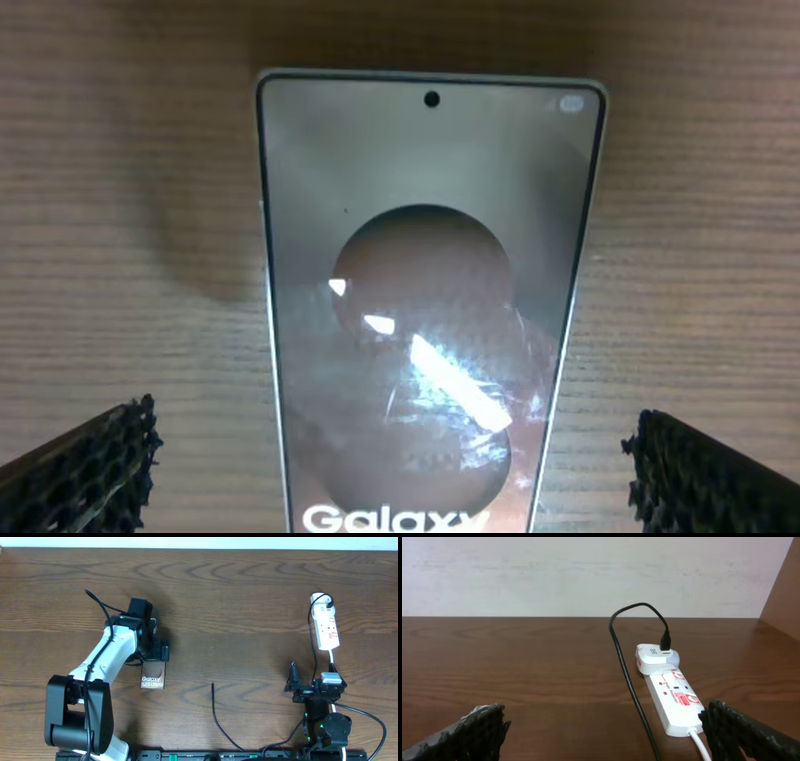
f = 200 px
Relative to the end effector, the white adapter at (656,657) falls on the right.
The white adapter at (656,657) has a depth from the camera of 13 inches.
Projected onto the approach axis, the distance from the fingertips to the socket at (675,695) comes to 7 inches.
